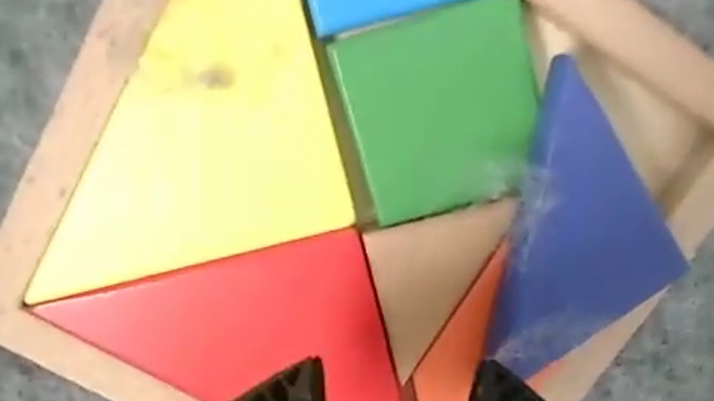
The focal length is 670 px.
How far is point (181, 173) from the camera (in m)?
0.126
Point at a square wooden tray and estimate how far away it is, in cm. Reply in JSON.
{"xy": [57, 144], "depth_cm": 12.4}
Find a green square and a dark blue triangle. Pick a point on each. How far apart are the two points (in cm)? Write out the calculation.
Green square: pixel (433, 105), depth ≈ 12.4 cm
Dark blue triangle: pixel (581, 238), depth ≈ 12.6 cm
Gap across the image ≈ 3.7 cm
Depth gap = 12.6 − 12.4 = 0.2 cm
Straight-line distance = √(gap across the image² + depth gap²) = √(3.7² + 0.2²) = 3.7 cm
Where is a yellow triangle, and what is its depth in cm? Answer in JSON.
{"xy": [219, 144], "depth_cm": 12.4}
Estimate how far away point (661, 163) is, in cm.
13.7
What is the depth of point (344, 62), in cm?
12.1
